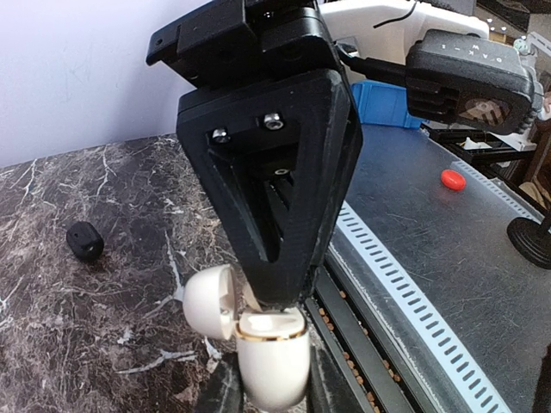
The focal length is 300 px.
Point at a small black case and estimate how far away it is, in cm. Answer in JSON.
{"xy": [84, 241], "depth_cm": 29.1}
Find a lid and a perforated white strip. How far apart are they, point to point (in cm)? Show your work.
Lid: pixel (209, 294), depth ~ 7.7 cm
Perforated white strip: pixel (460, 366), depth ~ 20.7 cm
Gap across the image ~ 23.0 cm
Depth gap = 20.7 - 7.7 = 13.0 cm
Total distance = sqrt(gap across the image**2 + depth gap**2) = sqrt(23.0**2 + 13.0**2) = 26.4 cm
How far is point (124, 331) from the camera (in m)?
0.233
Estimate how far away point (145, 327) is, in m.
0.240
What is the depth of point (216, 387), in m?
0.068
